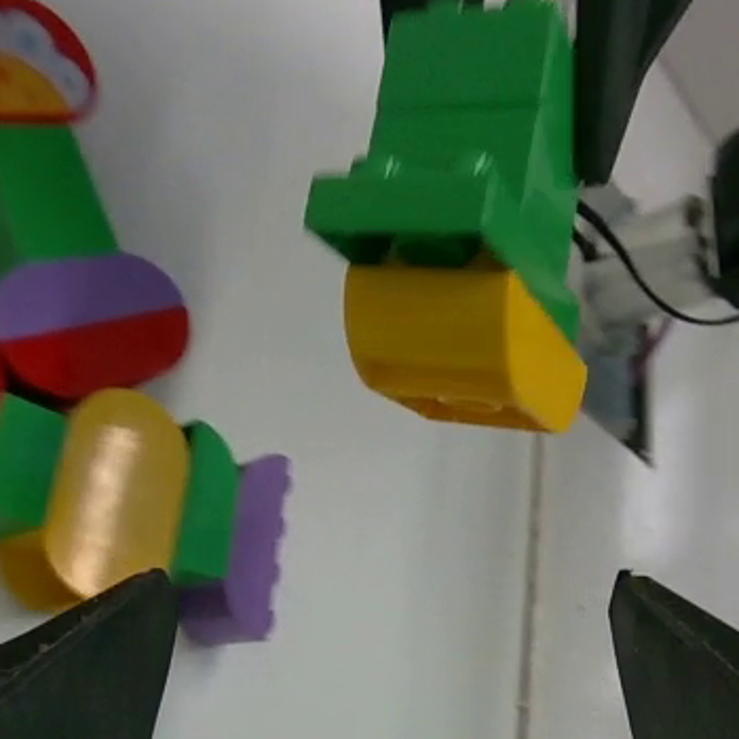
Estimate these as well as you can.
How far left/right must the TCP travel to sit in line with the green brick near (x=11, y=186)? left by 105 mm
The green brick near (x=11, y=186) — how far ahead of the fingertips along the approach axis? approximately 127 mm
